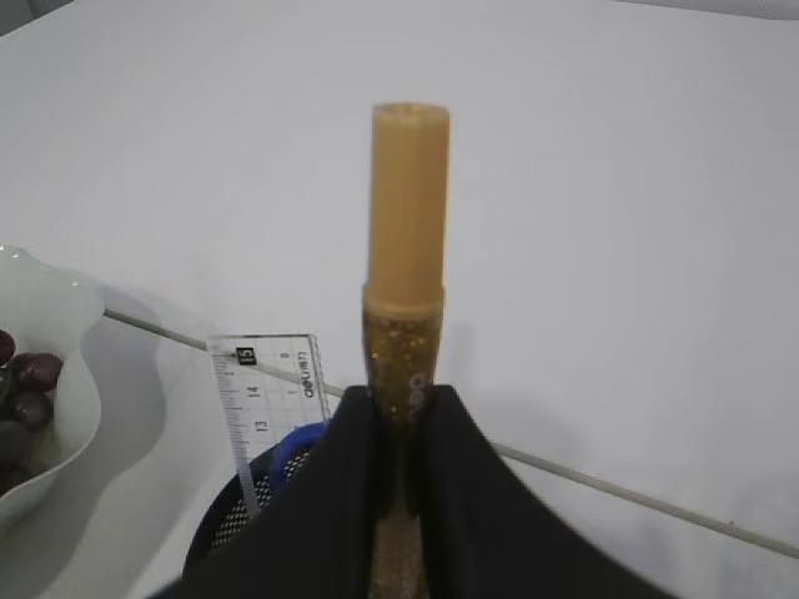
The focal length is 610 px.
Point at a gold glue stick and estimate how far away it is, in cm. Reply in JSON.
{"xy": [406, 262], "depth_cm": 9.6}
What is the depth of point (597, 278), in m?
0.367
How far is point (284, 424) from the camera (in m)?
0.161
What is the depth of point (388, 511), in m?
0.108
